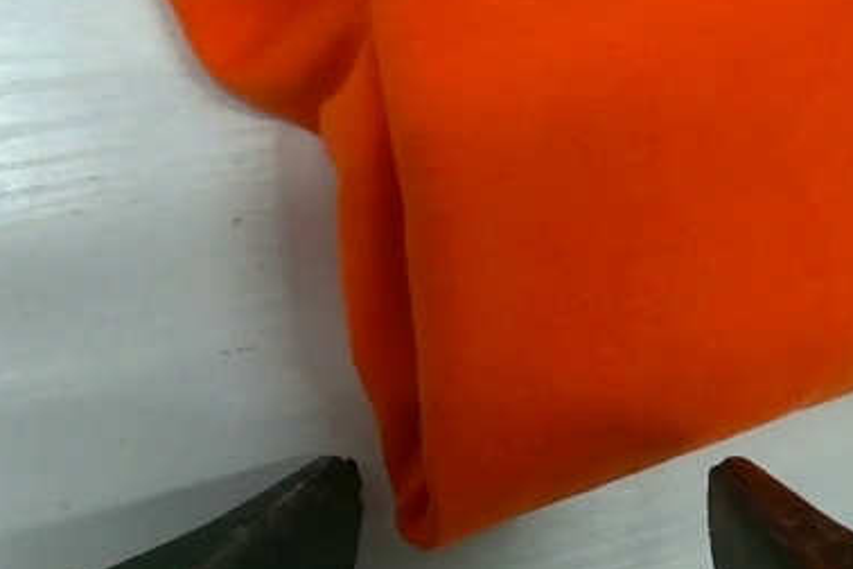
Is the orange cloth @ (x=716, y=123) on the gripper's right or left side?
Pretty sure it's right.
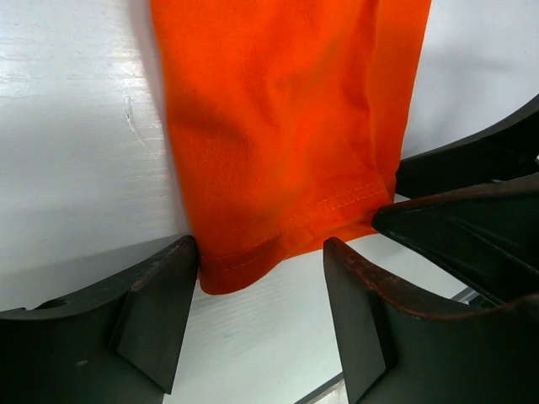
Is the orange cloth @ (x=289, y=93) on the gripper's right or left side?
Pretty sure it's right.
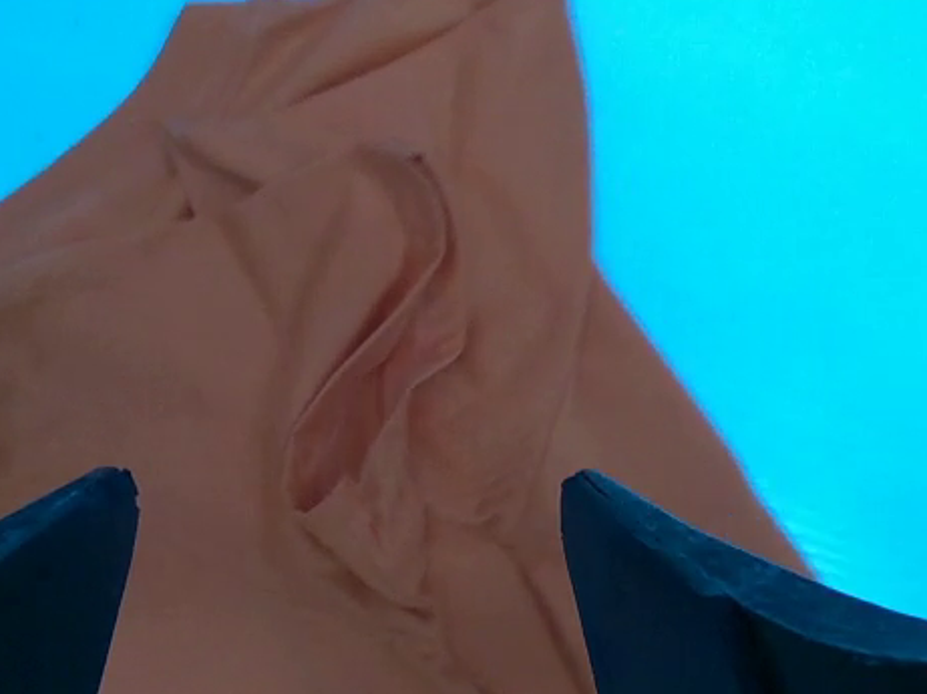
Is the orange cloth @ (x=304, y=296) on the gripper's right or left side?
Pretty sure it's left.
